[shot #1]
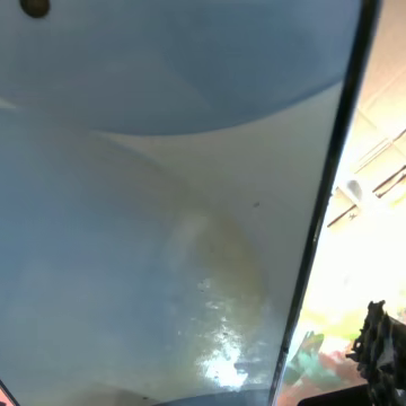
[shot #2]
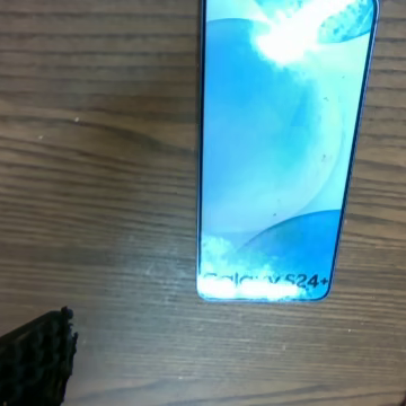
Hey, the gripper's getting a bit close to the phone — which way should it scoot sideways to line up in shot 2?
right
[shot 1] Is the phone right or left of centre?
left
